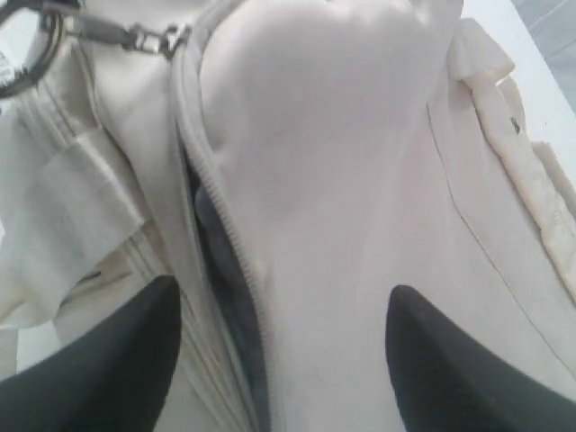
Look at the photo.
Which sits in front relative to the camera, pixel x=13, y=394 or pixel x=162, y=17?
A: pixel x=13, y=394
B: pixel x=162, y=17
A
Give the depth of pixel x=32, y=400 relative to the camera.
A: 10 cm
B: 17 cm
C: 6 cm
C
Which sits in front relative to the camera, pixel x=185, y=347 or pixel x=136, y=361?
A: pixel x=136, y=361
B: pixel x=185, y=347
A
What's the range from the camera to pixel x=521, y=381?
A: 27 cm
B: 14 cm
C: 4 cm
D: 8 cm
D
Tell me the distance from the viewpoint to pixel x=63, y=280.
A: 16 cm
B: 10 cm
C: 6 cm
A
